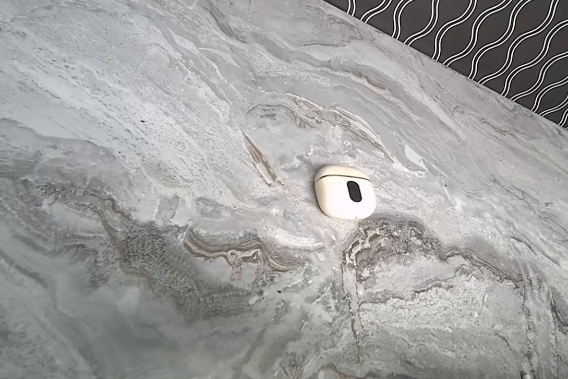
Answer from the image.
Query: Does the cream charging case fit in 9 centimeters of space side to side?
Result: Yes
